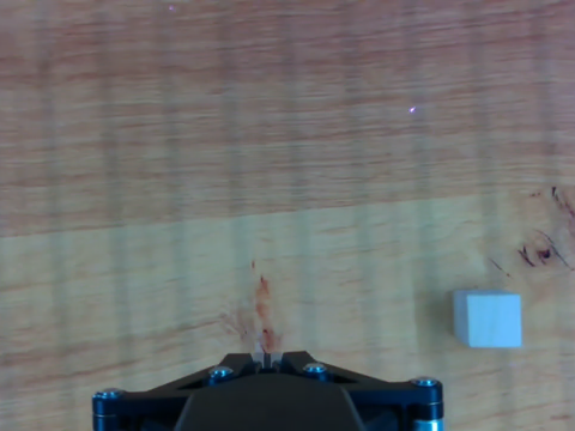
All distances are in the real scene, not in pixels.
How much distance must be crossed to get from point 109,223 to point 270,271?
0.353 ft

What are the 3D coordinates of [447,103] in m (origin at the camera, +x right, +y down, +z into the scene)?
(0.100, -0.070, 0.344)

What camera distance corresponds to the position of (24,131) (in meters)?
0.346

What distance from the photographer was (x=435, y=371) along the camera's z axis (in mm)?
340

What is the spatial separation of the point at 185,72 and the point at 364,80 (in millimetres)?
115

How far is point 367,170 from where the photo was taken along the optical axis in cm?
34.4

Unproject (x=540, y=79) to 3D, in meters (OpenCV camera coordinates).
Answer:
(0.158, -0.085, 0.344)

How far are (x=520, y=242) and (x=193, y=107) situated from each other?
8.75 inches

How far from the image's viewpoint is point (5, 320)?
343 millimetres

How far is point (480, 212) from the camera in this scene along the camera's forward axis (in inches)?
13.48

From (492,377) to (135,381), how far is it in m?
0.224

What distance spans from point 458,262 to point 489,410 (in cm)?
9.3

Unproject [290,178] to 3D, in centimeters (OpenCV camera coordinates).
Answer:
(0.2, -2.3, 34.4)

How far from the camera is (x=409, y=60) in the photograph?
0.345m

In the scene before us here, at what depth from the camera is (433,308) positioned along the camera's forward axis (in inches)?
13.42

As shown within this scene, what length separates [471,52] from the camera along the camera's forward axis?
0.345 m

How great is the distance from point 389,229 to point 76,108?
21.5cm

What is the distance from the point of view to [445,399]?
339 millimetres
